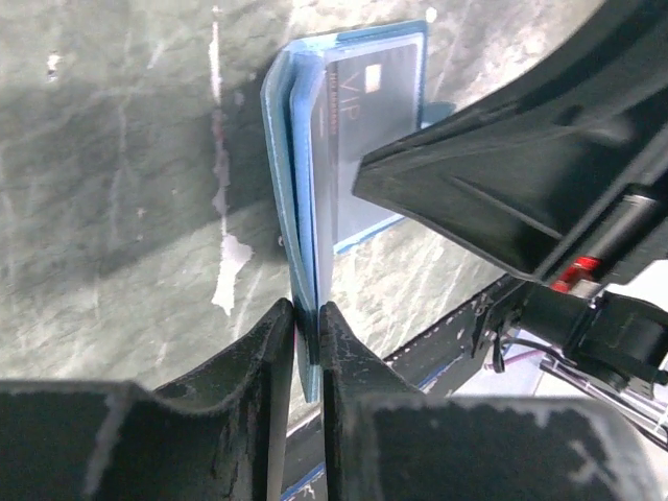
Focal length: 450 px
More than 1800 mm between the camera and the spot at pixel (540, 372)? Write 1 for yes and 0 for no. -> 0
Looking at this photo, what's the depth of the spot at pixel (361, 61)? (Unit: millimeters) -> roughly 185 mm
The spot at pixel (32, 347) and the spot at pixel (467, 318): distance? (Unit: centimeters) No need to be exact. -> roughly 36 cm
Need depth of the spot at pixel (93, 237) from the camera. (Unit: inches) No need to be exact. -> roughly 6 in
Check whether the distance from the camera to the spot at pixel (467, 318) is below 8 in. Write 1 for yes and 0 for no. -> 0
